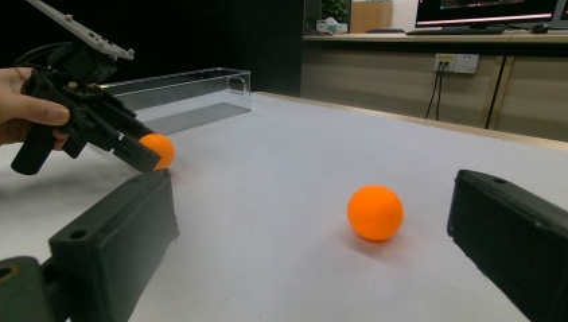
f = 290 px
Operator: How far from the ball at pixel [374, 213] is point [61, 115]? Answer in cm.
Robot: 27.0
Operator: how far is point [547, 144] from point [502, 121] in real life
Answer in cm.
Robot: 107.4
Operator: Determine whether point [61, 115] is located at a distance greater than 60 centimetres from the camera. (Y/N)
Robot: N.
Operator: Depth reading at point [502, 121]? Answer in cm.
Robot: 128.5
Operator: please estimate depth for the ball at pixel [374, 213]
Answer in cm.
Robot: 19.7
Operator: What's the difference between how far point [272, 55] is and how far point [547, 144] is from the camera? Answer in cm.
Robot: 75.7
